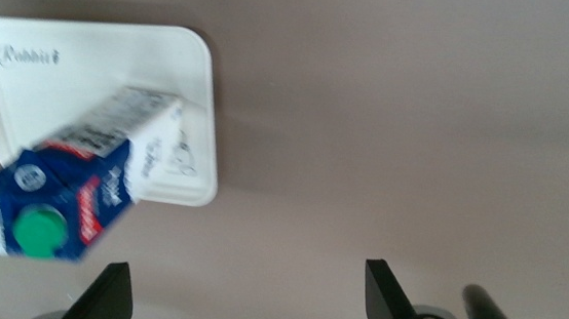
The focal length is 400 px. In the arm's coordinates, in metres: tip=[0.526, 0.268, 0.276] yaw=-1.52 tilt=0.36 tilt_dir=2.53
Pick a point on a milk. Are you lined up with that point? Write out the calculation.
Milk: at (67, 194)
Going straight down, the gripper lands at: (320, 80)
Error right in the image ≈ -0.161 m
Error up in the image ≈ -0.039 m
Image right, in the arm's axes = (cos(yaw), sin(yaw)) = (cos(-1.52), sin(-1.52)) = (0.051, -0.999)
Image up, in the arm's axes = (-sin(yaw), cos(yaw)) = (0.999, 0.051)
Move = error right · image right + error up · image up = -0.161 · (0.051, -0.999) + (-0.039) · (0.999, 0.051) = (-0.047, 0.159) m
New position = tip + move = (0.526, 0.268) + (-0.047, 0.159) = (0.479, 0.427) m
Length of the move = √((-0.047)² + 0.159²) = 0.166 m
Lined up (within 0.02 m)? 0.166 ≥ 0.02, so no
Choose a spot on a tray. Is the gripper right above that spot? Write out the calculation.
Tray: at (98, 71)
Going straight down, the gripper lands at: (320, 80)
Error right in the image ≈ -0.252 m
Error up in the image ≈ 0.000 m
Image right, in the arm's axes = (cos(yaw), sin(yaw)) = (cos(-1.52), sin(-1.52)) = (0.051, -0.999)
Image up, in the arm's axes = (-sin(yaw), cos(yaw)) = (0.999, 0.051)
Move = error right · image right + error up · image up = -0.252 · (0.051, -0.999) + 0.000 · (0.999, 0.051) = (-0.013, 0.252) m
New position = tip + move = (0.526, 0.268) + (-0.013, 0.252) = (0.513, 0.520) m
Length of the move = √((-0.013)² + 0.252²) = 0.252 m
Lined up (within 0.02 m)? 0.252 ≥ 0.02, so no
